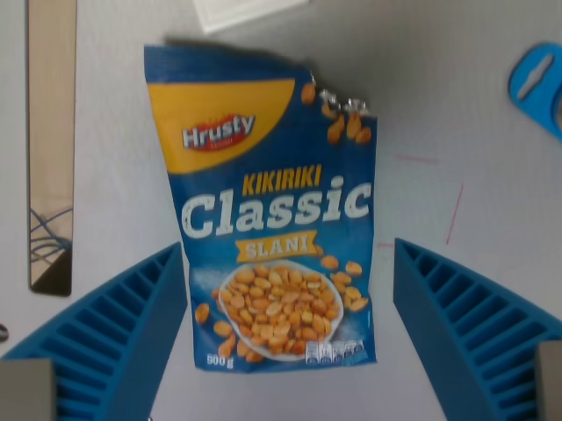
### Report the depth value at point (x=30, y=322).
0.413m

### Who's farther from the camera here, point (x=442, y=153) or point (x=231, y=68)?
point (x=442, y=153)

### Identify whichever of point (x=195, y=309) and point (x=241, y=26) lies farther from the camera.
point (x=195, y=309)

### Depth estimate for point (x=392, y=123), please.
0.359m

### Checking: how far is point (x=383, y=197) from my camera right now?
0.378m

### What's the straight distance from point (x=231, y=68) over to point (x=30, y=322)?
0.255m

